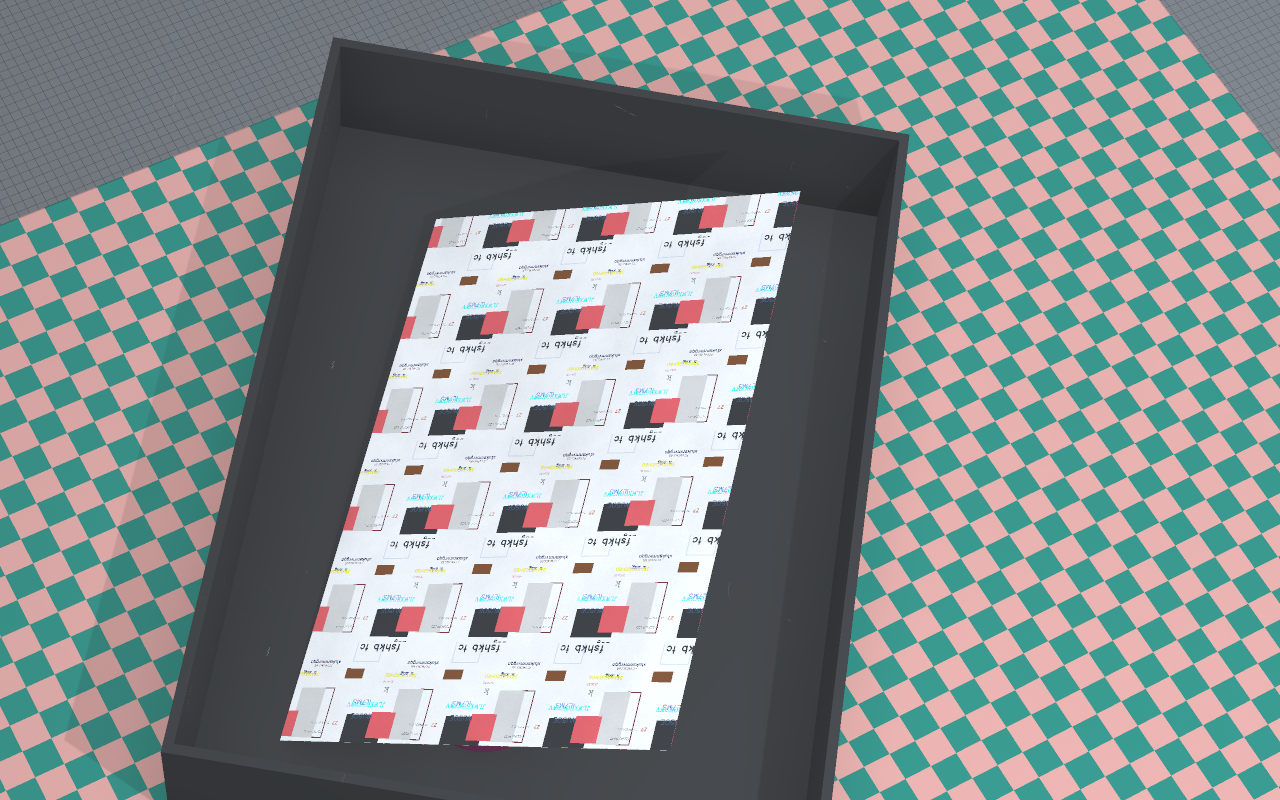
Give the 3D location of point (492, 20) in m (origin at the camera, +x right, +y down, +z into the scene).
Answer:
(-0.124, -0.320, 2.476)

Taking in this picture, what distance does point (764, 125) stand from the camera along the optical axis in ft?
4.96

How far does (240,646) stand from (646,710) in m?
0.22

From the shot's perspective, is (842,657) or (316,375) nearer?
(842,657)

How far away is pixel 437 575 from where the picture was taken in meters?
1.40

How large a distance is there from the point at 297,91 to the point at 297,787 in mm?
1190

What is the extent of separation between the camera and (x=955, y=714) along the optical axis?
143.3 centimetres

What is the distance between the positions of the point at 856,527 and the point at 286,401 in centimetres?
30.1

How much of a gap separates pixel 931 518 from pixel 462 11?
43.57 inches

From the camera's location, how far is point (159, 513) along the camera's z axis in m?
1.45

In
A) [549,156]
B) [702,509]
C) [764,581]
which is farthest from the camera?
[549,156]

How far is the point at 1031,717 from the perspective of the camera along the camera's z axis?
143.6cm

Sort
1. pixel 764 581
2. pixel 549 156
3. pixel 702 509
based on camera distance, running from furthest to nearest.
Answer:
pixel 549 156, pixel 764 581, pixel 702 509

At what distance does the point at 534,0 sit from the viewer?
249.0cm

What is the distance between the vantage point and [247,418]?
4.571ft

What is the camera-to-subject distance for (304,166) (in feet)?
4.81

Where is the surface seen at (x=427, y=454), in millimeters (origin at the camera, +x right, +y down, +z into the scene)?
(-105, 27, 1445)

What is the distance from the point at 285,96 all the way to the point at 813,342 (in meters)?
1.00

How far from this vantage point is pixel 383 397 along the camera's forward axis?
1.48 meters

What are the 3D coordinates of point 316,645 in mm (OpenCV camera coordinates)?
(-156, 118, 1413)

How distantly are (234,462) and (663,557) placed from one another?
0.21m

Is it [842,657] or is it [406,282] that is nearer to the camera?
[842,657]

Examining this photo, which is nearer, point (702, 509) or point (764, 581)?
point (702, 509)
